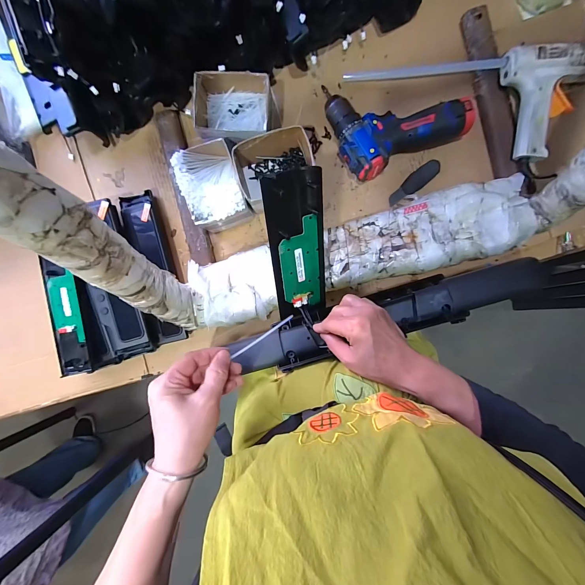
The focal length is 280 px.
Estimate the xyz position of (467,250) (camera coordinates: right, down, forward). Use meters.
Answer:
(0.276, -0.067, 0.445)

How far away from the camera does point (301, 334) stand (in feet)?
1.250

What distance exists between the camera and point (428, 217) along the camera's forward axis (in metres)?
0.461

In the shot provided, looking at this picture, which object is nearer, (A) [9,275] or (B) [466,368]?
(A) [9,275]

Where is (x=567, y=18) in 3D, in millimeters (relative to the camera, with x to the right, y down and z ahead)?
(463, -461, 476)

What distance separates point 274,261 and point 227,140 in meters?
0.242

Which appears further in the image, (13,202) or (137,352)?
(137,352)

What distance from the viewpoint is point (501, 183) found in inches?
18.39

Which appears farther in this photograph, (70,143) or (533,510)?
(70,143)

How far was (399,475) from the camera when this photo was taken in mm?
172

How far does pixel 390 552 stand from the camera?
5.55 inches

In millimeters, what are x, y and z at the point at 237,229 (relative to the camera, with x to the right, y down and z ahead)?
(-102, -116, 519)

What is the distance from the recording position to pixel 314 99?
50.3 centimetres

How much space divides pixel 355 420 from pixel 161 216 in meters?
0.490

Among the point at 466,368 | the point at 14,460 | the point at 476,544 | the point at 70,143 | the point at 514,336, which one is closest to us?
the point at 476,544

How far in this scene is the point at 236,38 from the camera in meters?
0.439

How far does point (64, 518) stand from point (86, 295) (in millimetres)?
597

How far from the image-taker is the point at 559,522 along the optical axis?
0.146 metres

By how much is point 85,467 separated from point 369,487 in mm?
1730

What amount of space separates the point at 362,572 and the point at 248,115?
545mm

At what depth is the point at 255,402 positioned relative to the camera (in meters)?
0.358

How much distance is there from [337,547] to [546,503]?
0.117 meters

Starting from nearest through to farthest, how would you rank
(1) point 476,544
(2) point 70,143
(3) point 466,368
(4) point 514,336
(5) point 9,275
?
(1) point 476,544
(2) point 70,143
(5) point 9,275
(4) point 514,336
(3) point 466,368
